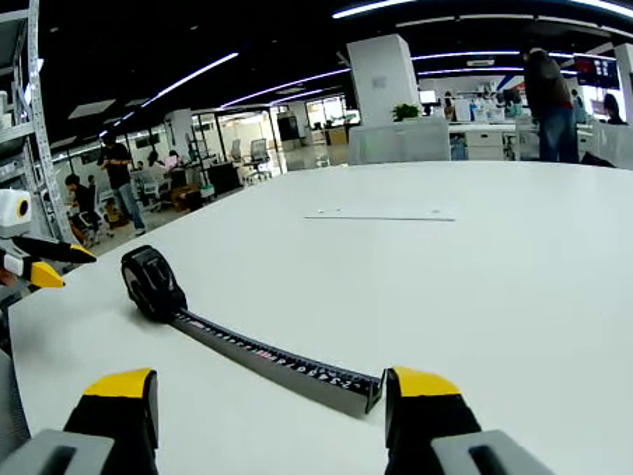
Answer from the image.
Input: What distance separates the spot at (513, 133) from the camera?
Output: about 2617 mm
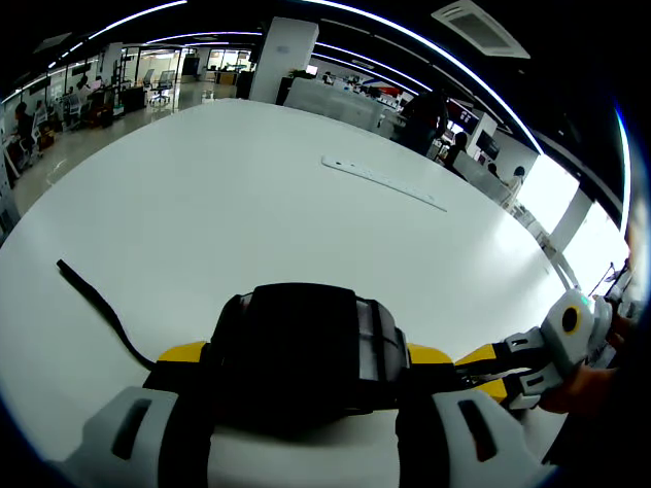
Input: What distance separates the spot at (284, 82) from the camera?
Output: about 3571 mm
